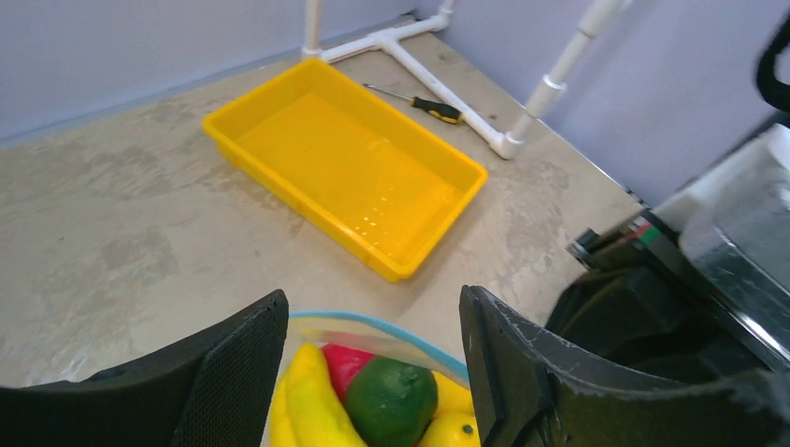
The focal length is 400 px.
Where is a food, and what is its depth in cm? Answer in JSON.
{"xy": [390, 395], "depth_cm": 26.3}
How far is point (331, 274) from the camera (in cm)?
54.9
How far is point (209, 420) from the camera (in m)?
0.075
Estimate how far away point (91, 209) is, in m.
0.520
